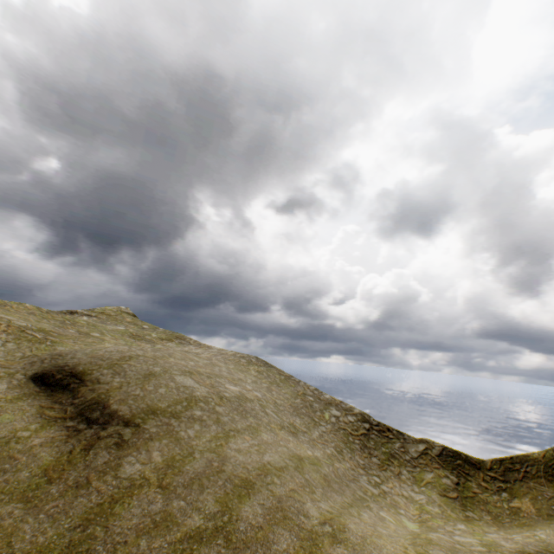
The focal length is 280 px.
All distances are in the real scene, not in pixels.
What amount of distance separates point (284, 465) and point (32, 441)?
11177 mm

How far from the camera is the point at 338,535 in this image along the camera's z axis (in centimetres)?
1025

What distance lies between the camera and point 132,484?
10.3 m

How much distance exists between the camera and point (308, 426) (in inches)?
964

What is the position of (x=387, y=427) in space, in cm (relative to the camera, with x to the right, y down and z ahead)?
(1152, 1568, 2892)

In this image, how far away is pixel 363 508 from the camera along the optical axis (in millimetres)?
14523

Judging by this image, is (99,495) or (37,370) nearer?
(99,495)

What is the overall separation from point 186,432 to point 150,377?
4.95 m

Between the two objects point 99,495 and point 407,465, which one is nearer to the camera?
point 99,495

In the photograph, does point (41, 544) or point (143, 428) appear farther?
point (143, 428)

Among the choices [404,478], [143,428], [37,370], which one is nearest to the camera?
[143,428]

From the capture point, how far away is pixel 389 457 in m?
25.2

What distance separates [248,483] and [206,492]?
6.19 ft

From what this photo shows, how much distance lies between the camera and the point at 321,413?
93.2 ft

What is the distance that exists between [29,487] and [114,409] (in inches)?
171

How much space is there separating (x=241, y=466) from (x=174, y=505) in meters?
3.41

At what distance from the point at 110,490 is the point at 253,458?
597cm

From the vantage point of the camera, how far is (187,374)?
65.5ft

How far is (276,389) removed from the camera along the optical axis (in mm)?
30000

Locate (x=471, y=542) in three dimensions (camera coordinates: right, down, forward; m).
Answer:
(10.12, 13.81, 14.42)

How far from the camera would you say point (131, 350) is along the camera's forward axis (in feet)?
69.6

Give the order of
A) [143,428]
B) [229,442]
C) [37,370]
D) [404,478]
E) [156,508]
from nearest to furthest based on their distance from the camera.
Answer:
[156,508]
[143,428]
[229,442]
[37,370]
[404,478]

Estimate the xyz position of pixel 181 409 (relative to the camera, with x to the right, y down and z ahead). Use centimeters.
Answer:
(-535, 743, 1549)
